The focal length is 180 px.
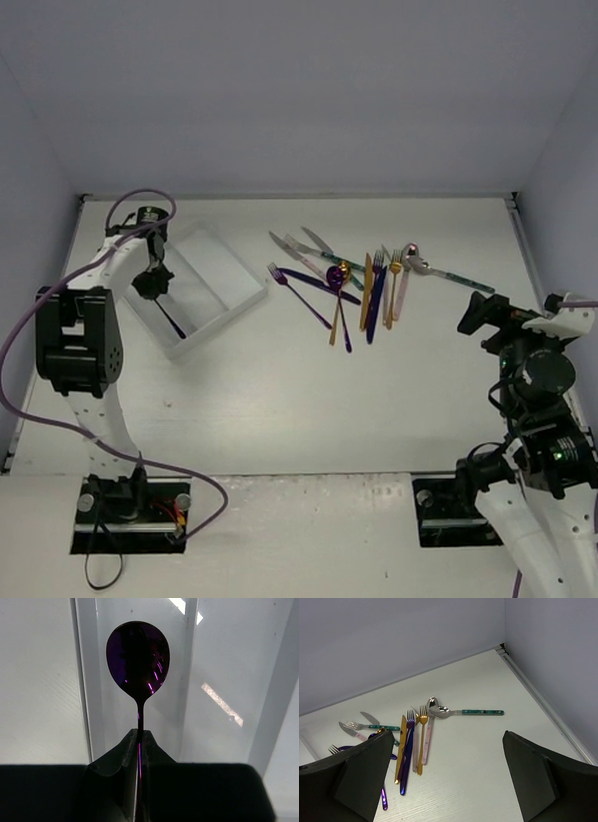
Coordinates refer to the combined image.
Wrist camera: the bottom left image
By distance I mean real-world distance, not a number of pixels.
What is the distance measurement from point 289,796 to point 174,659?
21.2cm

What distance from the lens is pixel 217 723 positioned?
0.184 meters

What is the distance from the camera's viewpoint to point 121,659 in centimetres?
12.6

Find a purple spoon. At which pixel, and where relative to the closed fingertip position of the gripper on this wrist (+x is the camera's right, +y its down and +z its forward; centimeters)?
[137,656], offset (-0.1, -5.5, -2.4)

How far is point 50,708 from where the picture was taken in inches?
7.69

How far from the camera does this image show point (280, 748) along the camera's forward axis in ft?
0.623

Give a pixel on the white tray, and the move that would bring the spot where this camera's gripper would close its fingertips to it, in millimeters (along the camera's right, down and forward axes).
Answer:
(92, 691), offset (-49, -38, 33)

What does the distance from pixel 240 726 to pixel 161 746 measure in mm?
83

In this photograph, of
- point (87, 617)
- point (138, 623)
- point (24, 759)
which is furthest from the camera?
point (24, 759)

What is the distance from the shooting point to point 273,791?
0.212 meters

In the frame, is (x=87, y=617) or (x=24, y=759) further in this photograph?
(x=24, y=759)

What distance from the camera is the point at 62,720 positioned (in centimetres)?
20.0

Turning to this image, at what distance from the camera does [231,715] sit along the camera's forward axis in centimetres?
17.9

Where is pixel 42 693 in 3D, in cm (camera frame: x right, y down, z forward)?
(-11.0, -2.0, 18.9)

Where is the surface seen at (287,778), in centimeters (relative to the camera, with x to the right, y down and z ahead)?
(15.7, 7.4, 20.4)

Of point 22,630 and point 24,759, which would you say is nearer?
point 22,630

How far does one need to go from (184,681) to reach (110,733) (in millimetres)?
94

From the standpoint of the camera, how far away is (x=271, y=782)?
0.207m
